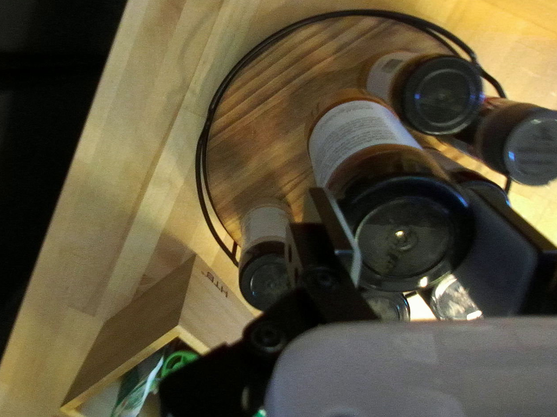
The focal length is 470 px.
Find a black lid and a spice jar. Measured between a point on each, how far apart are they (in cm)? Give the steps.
Black lid: pixel (440, 98), depth ≈ 25.8 cm
Spice jar: pixel (523, 136), depth ≈ 25.6 cm
Difference in the image plane ≈ 5.0 cm
Depth difference = 25.8 − 25.6 = 0.2 cm
Straight-line distance = √(difference in the image plane² + depth difference²) = √(5.0² + 0.2²) = 5.0 cm
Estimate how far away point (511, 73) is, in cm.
37.8
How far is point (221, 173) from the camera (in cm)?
39.5
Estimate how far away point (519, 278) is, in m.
0.125
